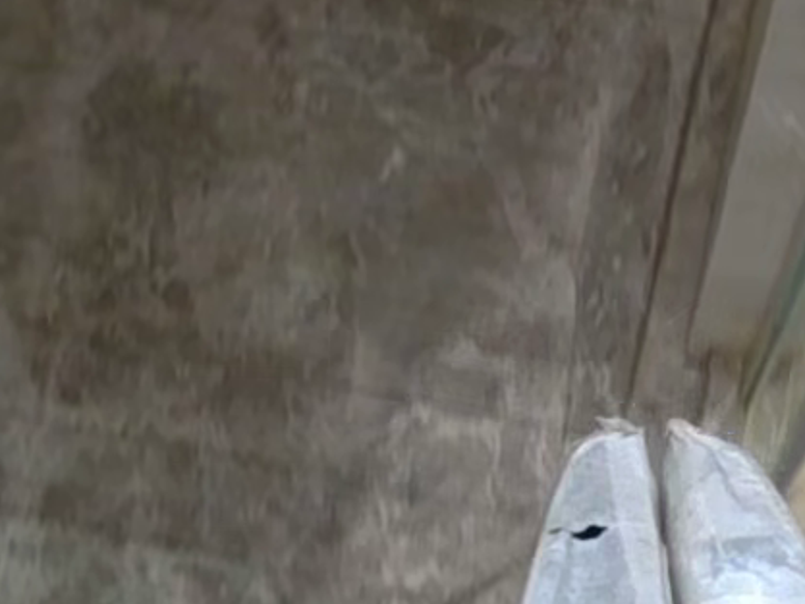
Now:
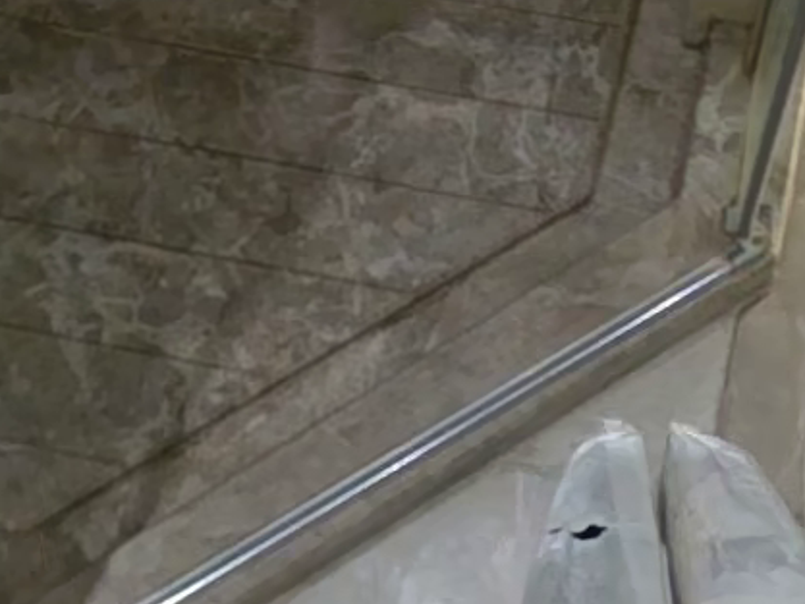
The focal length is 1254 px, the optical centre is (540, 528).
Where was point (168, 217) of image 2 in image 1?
[226, 527]
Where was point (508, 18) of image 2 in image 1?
[529, 338]
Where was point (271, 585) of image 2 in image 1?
out of view
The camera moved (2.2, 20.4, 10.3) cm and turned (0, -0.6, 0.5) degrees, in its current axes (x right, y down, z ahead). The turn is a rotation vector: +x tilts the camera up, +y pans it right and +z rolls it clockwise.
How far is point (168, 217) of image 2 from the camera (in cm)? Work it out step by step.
Match in image 1: (226, 527)
Lens distortion: small
Without the rotation = (226, 527) rotated by (0, 0.6, -0.5) degrees = (240, 530)
Disparity in y = 530 − 217 = 313 px
Pixels from centre = 530 − 528 = 2 px
Depth = (focal length × move down − pixels from centre × move ahead) ÷ disparity = (1254 × 20.4 − 2 × 10.3) ÷ 313 = (25581.6 − 20.6) ÷ 313 = 25561 ÷ 313 = 81.7 cm
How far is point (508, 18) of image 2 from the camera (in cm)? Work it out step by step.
Match in image 1: (529, 338)
Lens distortion: small
Without the rotation = (529, 338) rotated by (0, 0.6, -0.5) degrees = (540, 338)
Disparity in y = 338 − 18 = 320 px
Pixels from centre = 338 − 528 = -190 px
Depth = (focal length × move down − pixels from centre × move ahead) ÷ disparity = (1254 × 20.4 − (-190) × 10.3) ÷ 320 = (25581.6 − (-1957)) ÷ 320 = 27538.6 ÷ 320 = 86.1 cm
